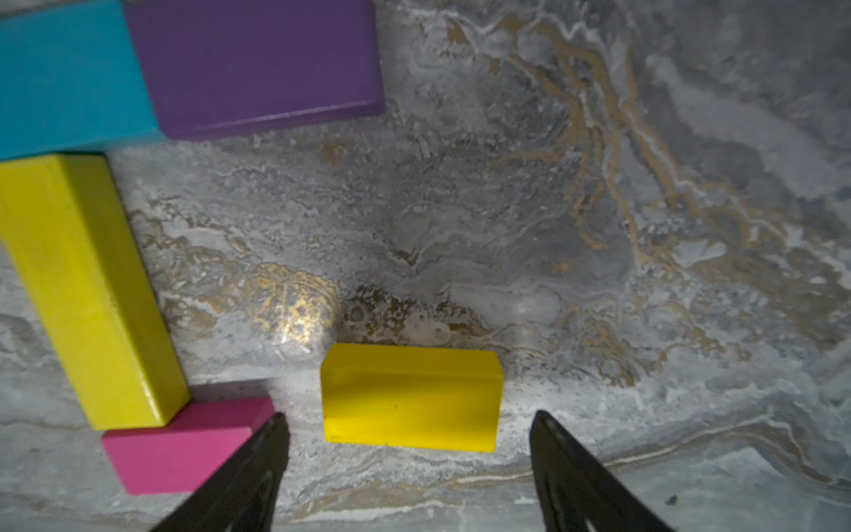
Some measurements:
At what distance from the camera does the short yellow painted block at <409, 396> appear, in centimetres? It's roughly 10.0 centimetres from the lens.
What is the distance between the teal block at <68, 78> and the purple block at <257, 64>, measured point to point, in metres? roughly 0.053 metres
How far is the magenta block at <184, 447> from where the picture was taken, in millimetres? The camera is 111 millimetres from the magenta block at <184, 447>.
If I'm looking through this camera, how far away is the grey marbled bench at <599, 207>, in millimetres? Estimated at 97 millimetres.
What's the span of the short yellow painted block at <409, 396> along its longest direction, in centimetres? close to 6.1 centimetres
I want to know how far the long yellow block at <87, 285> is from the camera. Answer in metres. About 0.096 metres from the camera.
